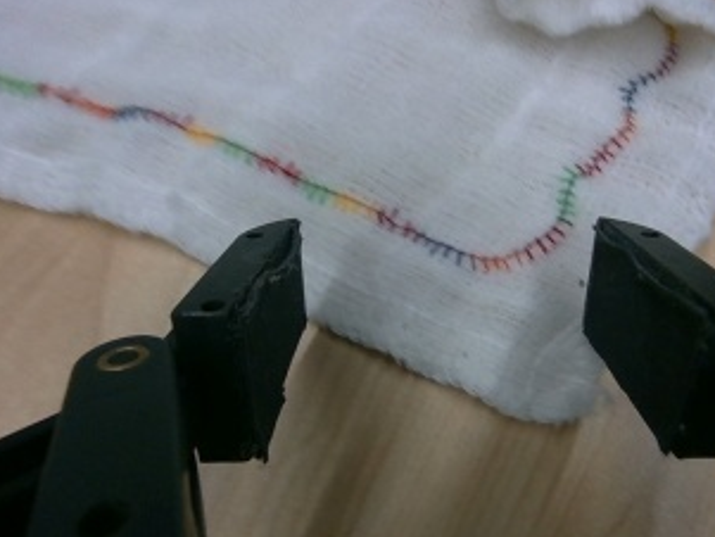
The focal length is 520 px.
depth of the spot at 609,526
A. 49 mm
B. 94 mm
B. 94 mm
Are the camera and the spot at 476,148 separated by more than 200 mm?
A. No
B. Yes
A. No
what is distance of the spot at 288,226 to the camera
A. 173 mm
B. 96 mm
B. 96 mm
